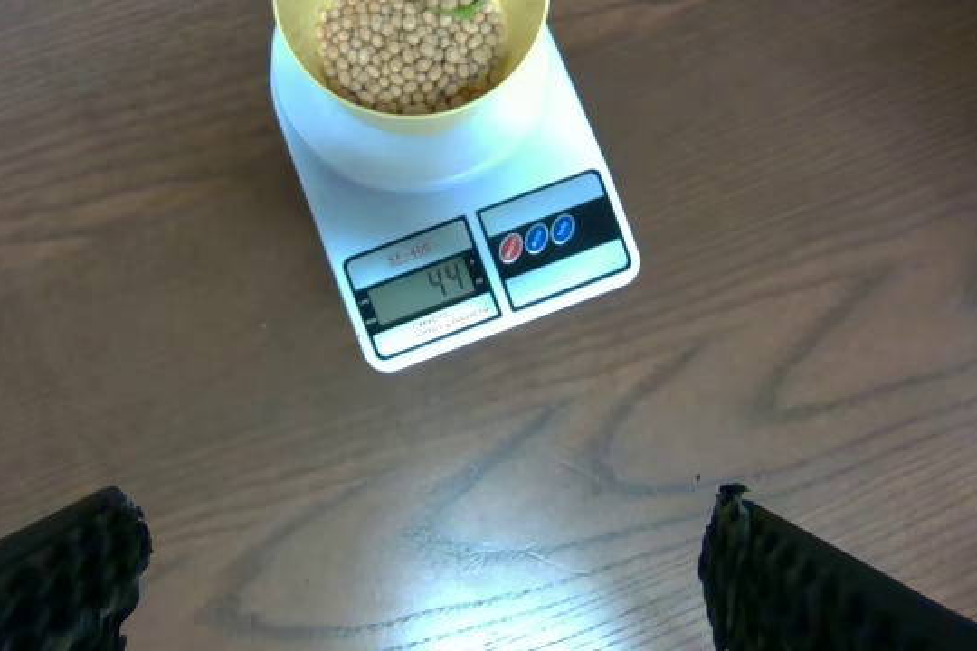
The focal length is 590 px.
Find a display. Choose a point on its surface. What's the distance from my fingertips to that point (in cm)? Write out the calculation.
Where the fingertips would meet: pixel (423, 534), depth ≈ 9.5 cm
Display: pixel (422, 290), depth ≈ 30.2 cm
Ahead = object depth − fingertip depth = 30.2 − 9.5 = 20.7 cm
Right of the fingertips ≈ -0.3 cm
Down from the fingertips ≈ -5.2 cm
Total distance = √(ahead² + right² + down²) = √(20.7² + (-0.3)² + (-5.2)²) = 21.3 cm
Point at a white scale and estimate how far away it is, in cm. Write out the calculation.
Location: (471, 217)
Edge pixels: (312, 210), (583, 112)
Span in pixels = √((583 − 312)² + (210 − 112)²) = 288 px
Physical span ≈ 15.0 cm
Depth = focal length × physical span ÷ span in pixels = 590 × 15.0 ÷ 288 = 30.7 cm
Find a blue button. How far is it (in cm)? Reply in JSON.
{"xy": [563, 225], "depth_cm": 30.4}
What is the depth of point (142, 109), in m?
0.33
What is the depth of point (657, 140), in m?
0.33
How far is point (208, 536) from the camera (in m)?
0.31
